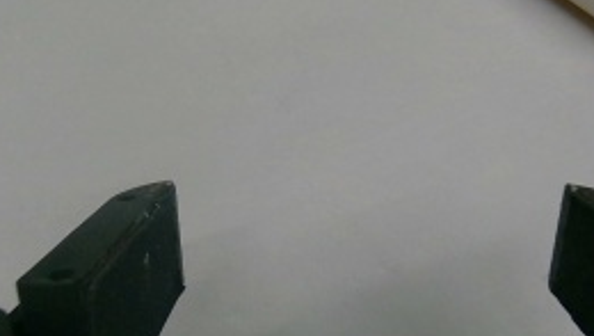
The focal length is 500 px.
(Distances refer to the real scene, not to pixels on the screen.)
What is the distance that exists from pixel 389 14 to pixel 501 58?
0.218 feet

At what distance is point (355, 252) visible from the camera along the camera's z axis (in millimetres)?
170

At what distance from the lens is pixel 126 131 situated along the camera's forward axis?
0.686 feet

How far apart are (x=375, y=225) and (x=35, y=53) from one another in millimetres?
183

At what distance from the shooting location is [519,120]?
218mm

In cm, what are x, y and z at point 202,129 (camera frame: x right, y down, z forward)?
(-3.9, -1.6, 21.1)

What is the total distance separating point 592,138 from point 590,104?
0.94 inches

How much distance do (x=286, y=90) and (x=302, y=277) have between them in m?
0.098

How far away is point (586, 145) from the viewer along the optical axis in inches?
8.16

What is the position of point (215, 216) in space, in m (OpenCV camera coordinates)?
(-0.029, 0.018, 0.182)

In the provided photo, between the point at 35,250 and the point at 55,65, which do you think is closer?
the point at 35,250

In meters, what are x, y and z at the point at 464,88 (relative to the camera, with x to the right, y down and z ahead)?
(0.080, -0.038, 0.233)

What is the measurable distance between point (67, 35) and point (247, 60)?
9.3 centimetres

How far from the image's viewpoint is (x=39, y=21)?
0.263 m

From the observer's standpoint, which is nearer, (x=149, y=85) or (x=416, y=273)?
(x=416, y=273)

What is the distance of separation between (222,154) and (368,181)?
0.059 metres

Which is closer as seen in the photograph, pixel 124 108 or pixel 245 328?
pixel 245 328

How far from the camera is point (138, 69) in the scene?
9.32 inches

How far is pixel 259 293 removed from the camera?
16.3 cm

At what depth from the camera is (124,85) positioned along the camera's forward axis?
9.03 inches

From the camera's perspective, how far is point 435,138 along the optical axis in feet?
0.686
